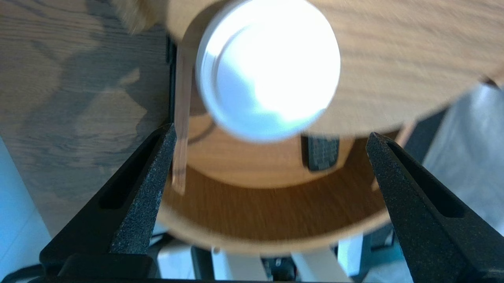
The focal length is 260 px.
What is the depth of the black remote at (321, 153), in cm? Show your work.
Physical size ≈ 4.9 cm
Endpoints: (302, 153), (338, 153)
Size in pixels = 338 - 302 = 36 px
Distance from the camera = focal length * physical size / size in pixels = 260 * 4.9 / 36 = 35.4 cm
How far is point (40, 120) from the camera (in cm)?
73.1
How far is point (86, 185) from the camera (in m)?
0.844
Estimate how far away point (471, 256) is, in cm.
6.4
